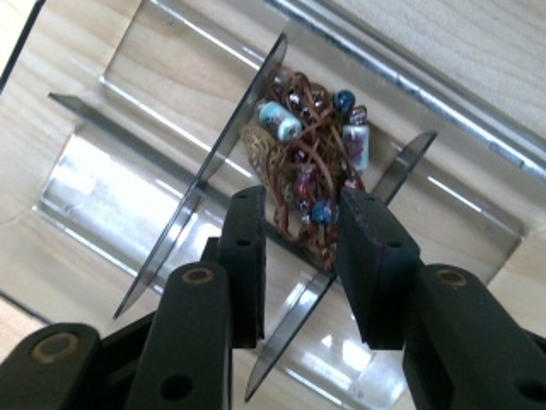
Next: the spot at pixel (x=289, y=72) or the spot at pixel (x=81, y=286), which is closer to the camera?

the spot at pixel (x=289, y=72)

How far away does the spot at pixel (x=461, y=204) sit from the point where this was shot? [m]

about 0.148 metres

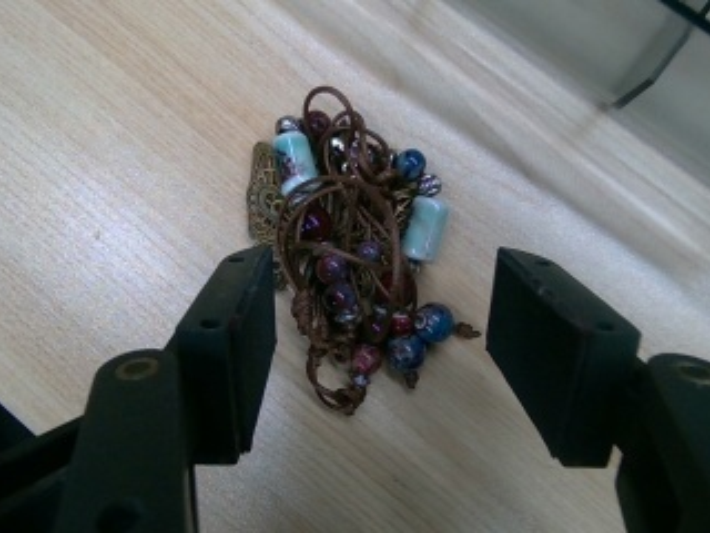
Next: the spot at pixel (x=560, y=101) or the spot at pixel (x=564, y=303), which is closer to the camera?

the spot at pixel (x=564, y=303)

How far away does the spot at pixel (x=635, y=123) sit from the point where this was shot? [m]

about 0.128 metres

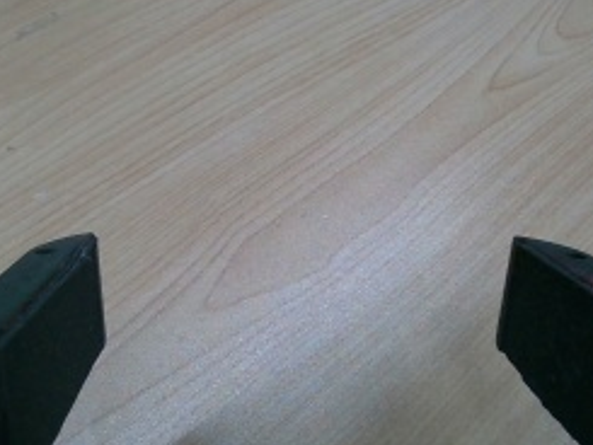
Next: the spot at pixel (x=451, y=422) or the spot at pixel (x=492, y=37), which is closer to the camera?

the spot at pixel (x=451, y=422)

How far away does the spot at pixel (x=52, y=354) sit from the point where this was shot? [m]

about 0.074 metres

